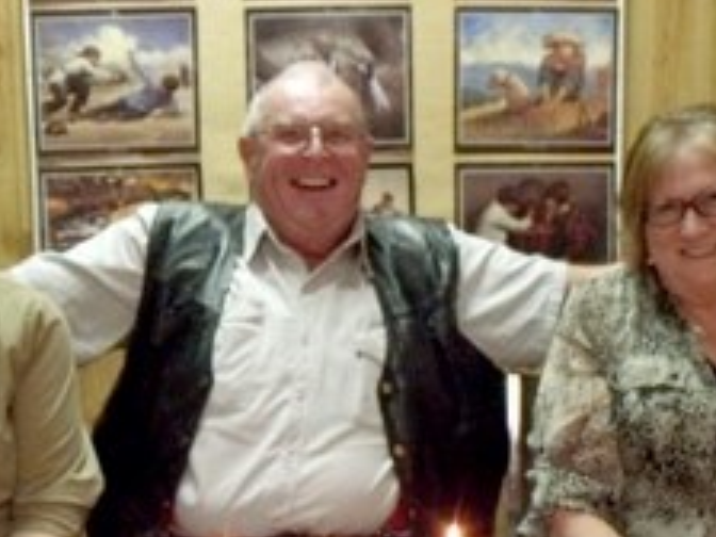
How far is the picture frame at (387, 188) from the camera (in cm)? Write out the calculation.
Edge pixels: (387, 164), (387, 213)
Real size ≈ 10.0 cm
Apparent size = 213 - 164 = 49 px
Focal length ≈ 1510 px
Distance = focal length * real size / apparent size = 1510 * 10.0 / 49 = 308.2 cm
